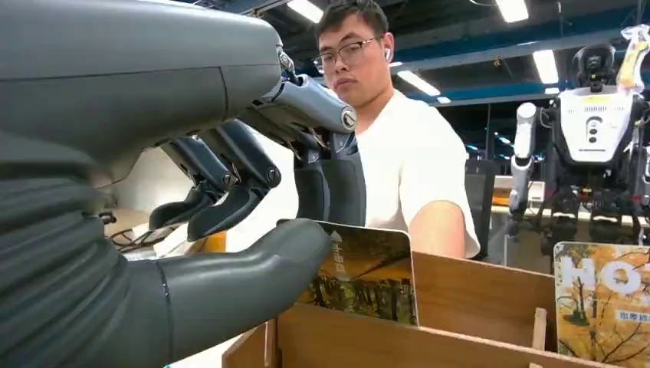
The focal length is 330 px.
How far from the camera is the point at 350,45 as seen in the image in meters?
0.70

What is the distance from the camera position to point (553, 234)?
1731 mm

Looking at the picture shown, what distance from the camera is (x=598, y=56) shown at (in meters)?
1.67

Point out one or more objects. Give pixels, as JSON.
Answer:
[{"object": "card", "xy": [369, 277]}]

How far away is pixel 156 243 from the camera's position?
2.244 ft
